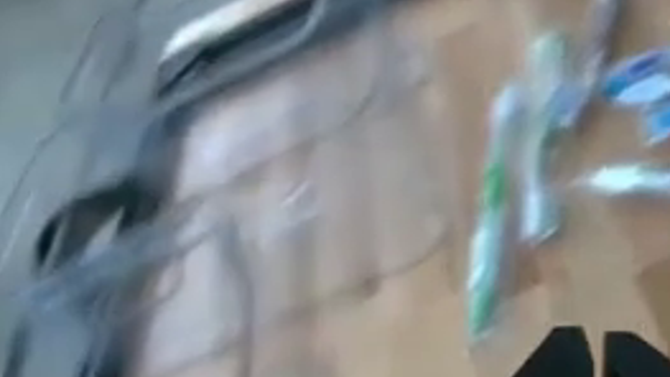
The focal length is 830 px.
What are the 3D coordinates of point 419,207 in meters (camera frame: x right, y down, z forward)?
(0.054, 0.012, 0.519)

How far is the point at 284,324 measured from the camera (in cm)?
51.3

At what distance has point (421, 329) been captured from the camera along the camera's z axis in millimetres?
443

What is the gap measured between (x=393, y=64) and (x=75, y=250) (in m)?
0.270

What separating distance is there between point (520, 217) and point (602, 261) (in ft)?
0.206

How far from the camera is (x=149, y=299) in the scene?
0.613 meters

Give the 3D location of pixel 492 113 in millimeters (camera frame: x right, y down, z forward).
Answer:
(106, -50, 547)

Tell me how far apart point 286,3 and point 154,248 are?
0.967 ft

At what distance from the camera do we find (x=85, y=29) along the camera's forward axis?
14.368 ft

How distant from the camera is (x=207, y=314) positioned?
1.848 ft

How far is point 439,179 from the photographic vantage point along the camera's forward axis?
1.735 ft

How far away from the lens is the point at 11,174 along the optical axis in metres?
3.629

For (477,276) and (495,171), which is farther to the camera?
(495,171)

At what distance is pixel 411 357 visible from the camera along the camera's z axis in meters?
0.434

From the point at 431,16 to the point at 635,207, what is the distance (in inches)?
12.91

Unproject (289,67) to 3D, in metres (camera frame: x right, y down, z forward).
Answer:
(-0.036, -0.106, 0.764)

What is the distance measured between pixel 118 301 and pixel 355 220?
0.181m

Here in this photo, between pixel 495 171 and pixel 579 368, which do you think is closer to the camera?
pixel 579 368

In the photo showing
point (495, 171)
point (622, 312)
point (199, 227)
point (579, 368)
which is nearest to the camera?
point (579, 368)

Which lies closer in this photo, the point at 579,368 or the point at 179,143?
the point at 579,368

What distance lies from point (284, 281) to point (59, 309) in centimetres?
15.0

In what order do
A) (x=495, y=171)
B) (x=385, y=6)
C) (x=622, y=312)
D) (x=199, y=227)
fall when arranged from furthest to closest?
(x=385, y=6)
(x=199, y=227)
(x=495, y=171)
(x=622, y=312)

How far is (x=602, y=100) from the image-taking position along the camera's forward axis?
1.598ft
